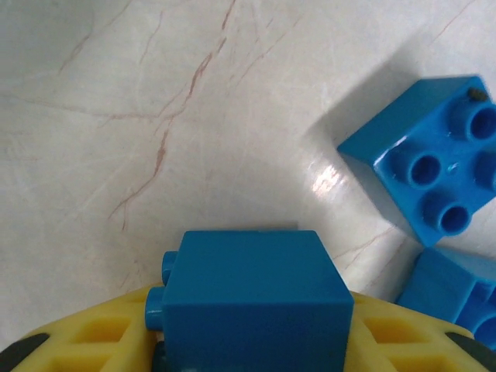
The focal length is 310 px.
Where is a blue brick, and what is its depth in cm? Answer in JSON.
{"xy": [450, 287], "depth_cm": 8.6}
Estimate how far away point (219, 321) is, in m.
0.062
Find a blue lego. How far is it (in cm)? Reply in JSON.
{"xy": [422, 158], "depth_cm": 7.0}
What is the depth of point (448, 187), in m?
0.074
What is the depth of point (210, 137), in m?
0.082
